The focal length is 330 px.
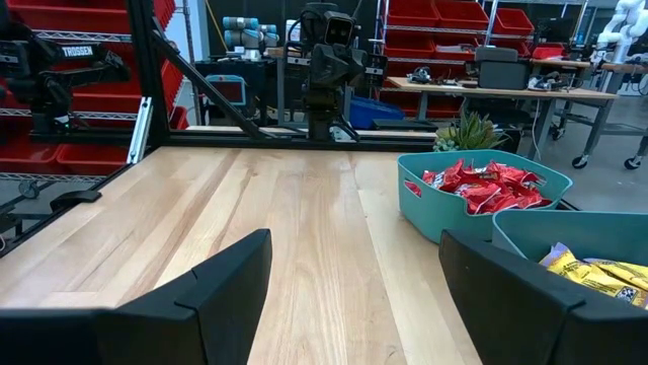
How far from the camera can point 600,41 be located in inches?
118.48

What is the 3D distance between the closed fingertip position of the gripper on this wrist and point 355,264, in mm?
278

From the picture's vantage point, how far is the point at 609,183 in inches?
117.56

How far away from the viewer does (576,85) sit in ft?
10.31

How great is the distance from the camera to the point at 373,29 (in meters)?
3.51

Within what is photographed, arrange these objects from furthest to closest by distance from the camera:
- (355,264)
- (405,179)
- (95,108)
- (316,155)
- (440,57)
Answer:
(440,57) → (95,108) → (316,155) → (405,179) → (355,264)

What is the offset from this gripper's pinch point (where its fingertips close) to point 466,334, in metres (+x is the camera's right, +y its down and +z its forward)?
(0.114, 0.113, 0.180)

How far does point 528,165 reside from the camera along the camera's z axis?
1.598 ft

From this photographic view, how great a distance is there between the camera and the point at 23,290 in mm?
314

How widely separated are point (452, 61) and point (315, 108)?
3.08 m

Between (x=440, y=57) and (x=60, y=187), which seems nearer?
(x=60, y=187)

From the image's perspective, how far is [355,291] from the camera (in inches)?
13.20

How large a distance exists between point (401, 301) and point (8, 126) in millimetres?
2740

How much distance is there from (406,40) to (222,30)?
72.61 inches

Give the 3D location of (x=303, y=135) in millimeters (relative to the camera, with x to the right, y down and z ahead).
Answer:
(-57, -123, 802)

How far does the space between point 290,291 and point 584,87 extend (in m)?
3.95

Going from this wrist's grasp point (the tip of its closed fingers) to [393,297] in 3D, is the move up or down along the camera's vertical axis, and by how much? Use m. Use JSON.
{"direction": "down", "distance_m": 0.094}

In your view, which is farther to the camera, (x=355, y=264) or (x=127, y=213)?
(x=127, y=213)

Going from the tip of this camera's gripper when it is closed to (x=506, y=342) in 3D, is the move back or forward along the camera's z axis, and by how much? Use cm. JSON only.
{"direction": "back", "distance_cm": 3.6}

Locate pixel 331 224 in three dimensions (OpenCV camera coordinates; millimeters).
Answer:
(7, 54, 456)

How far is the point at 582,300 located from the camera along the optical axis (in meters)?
0.06

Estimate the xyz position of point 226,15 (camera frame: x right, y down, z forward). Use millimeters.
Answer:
(-980, -1661, 3183)

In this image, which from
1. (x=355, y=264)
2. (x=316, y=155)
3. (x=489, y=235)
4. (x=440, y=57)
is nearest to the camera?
(x=355, y=264)

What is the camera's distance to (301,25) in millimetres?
590

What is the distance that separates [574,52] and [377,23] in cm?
190.5

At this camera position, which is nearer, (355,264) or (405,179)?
(355,264)

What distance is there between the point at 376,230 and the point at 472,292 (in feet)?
1.19
